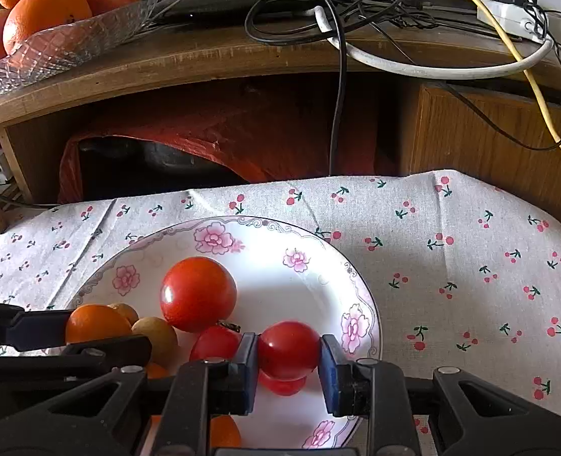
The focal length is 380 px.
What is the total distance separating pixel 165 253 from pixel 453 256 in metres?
0.193

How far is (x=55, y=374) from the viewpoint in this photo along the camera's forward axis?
0.101 metres

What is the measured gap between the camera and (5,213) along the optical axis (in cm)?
36.0

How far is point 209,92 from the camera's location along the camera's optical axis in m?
0.387

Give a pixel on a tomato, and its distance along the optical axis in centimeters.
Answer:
[288,350], 13.1 centimeters

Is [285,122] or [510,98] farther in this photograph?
[285,122]

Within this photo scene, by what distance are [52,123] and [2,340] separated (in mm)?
328

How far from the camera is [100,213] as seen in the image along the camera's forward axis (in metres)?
0.328

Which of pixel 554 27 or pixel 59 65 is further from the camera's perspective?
pixel 554 27

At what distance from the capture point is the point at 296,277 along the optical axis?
22.5 centimetres

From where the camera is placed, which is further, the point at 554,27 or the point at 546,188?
the point at 554,27

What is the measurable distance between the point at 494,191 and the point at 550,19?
0.285 metres

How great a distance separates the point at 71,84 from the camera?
0.830 feet

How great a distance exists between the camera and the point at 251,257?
0.243 meters

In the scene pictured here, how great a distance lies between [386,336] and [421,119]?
15.7 centimetres

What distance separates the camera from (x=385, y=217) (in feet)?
0.845

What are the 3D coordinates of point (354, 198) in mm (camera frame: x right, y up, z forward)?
(53, 21, 268)

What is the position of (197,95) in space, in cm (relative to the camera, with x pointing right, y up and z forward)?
(-9.0, 14.5, 38.6)
